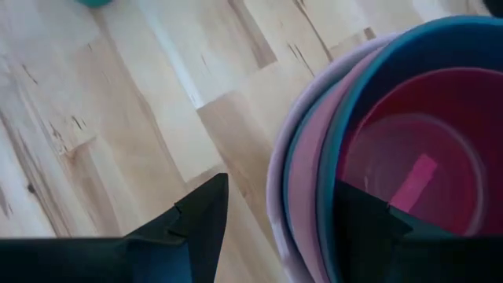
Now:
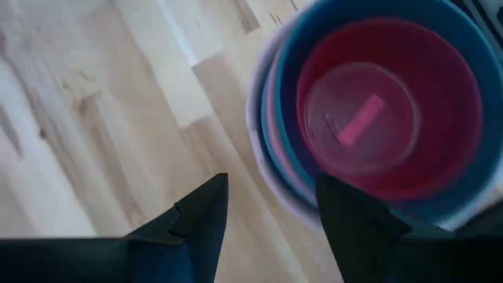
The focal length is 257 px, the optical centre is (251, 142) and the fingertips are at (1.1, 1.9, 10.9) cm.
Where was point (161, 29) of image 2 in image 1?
[161, 63]
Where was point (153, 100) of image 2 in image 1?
[153, 147]
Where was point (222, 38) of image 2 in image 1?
[231, 76]
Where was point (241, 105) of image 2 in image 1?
[255, 156]
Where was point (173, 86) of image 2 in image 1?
[175, 132]
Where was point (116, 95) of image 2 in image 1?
[112, 142]
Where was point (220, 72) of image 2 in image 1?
[229, 116]
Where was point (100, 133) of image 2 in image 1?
[94, 185]
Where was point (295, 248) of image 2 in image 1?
out of view
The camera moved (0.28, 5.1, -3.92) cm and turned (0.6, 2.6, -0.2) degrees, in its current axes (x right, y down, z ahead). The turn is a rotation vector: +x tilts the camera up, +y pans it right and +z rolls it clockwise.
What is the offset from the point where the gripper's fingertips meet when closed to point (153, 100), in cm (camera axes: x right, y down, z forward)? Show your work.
Match in image 1: (153, 147)
Lens distortion: small
Without the rotation = (153, 147) rotated by (-0.6, -2.6, 0.2) degrees = (139, 149)
Shift in y = 149 - 100 = 49 px
Pixels from centre = 149 - 142 = 7 px
Depth = (focal length * move down - pixels from centre * move ahead) / shift = (257 * 5.1 - 7 * (-3.92)) / 49 = (1310.7 - (-27.44)) / 49 = 1338.14 / 49 = 27.3 cm
Right of the camera = (x - centre x) * depth / focal length = (153 - 251) * 27.3 / 257 = -10.4 cm
Down from the camera = (y - centre y) * depth / focal length = (100 - 142) * 27.3 / 257 = -4.5 cm
From the fingertips = (right, down, depth) - fingertips = (-10.4, -4.5, 27.3) - (1.1, 1.9, 10.9) = (-11.5, -6.4, 16.4) cm
If I closed now, would that point be between the fingertips? no
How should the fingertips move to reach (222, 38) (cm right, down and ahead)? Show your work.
Match in image 1: (231, 76)
Lens distortion: small
Without the rotation = (231, 76) rotated by (-0.6, -2.6, 0.2) degrees = (220, 78)
Shift in y = 78 - 38 = 40 px
Pixels from centre = 78 - 142 = -64 px
Depth = (focal length * move down - pixels from centre * move ahead) / shift = (257 * 5.1 - (-64) * (-3.92)) / 40 = (1310.7 - 250.88) / 40 = 1059.82 / 40 = 26.5 cm
Right of the camera = (x - centre x) * depth / focal length = (222 - 251) * 26.5 / 257 = -3.0 cm
Down from the camera = (y - centre y) * depth / focal length = (38 - 142) * 26.5 / 257 = -10.7 cm
From the fingertips = (right, down, depth) - fingertips = (-3.0, -10.7, 26.5) - (1.1, 1.9, 10.9) = (-4.1, -12.6, 15.6) cm
If I closed now, would that point be between the fingertips? no
